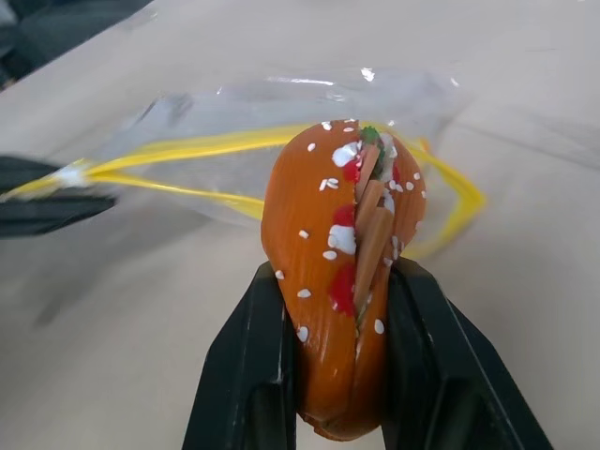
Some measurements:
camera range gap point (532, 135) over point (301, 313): 12.5 cm
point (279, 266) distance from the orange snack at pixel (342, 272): 1.3 cm
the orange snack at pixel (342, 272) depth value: 6.4 cm
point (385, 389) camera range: 6.4 cm
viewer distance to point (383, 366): 6.3 cm
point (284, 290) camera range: 6.7 cm
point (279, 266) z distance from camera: 7.0 cm
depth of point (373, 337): 6.3 cm
